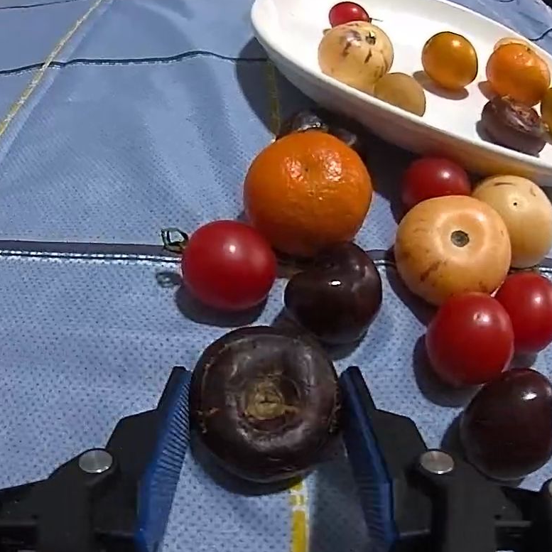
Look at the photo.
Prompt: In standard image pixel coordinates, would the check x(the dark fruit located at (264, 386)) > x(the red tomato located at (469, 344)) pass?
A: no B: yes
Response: A

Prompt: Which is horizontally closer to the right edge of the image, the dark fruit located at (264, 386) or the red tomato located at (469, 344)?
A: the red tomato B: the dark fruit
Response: A

